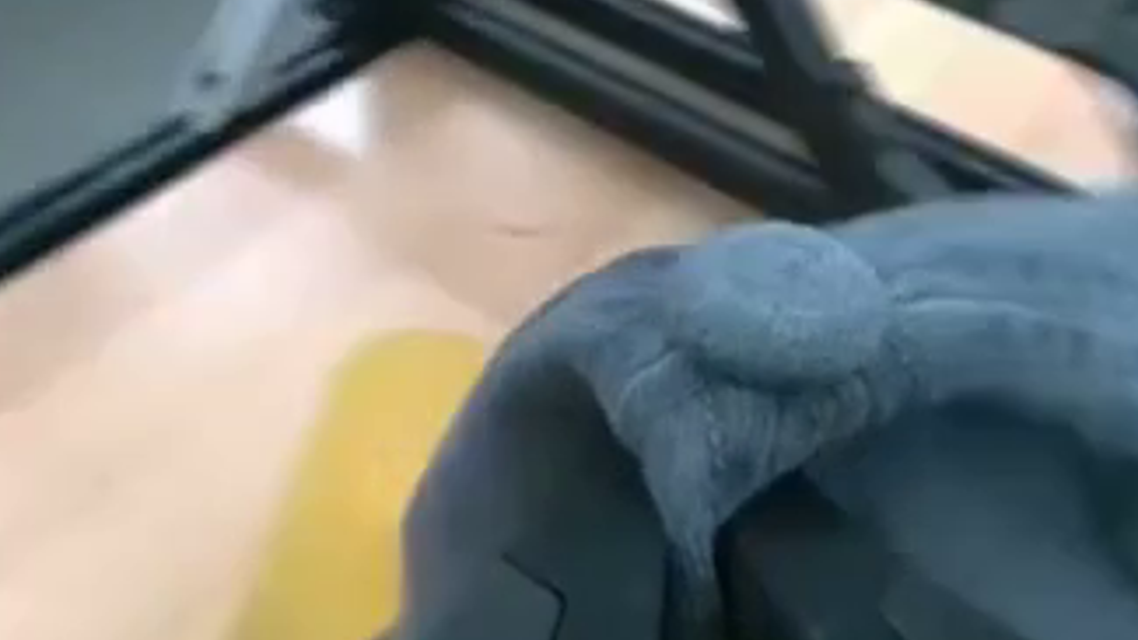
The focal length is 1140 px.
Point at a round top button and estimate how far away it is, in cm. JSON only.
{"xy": [775, 292], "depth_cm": 9.2}
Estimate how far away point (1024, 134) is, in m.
0.48
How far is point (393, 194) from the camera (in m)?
0.43
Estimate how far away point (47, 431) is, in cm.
34.0
